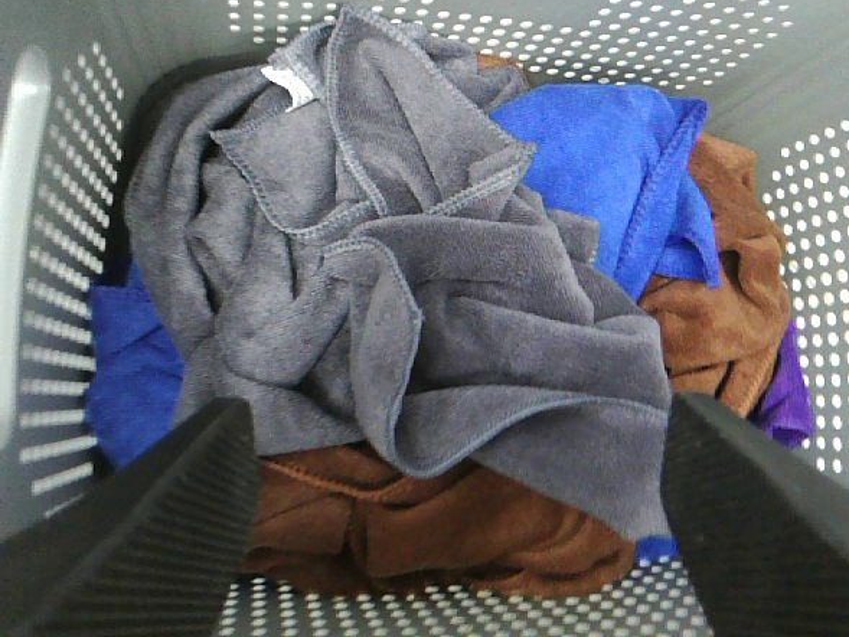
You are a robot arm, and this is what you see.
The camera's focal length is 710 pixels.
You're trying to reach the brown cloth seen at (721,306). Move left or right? Right
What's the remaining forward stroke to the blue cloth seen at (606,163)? ~235mm
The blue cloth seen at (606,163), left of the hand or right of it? Right
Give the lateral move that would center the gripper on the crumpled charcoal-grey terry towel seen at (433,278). Left: 8mm
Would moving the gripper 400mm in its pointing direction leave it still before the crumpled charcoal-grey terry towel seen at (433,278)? No
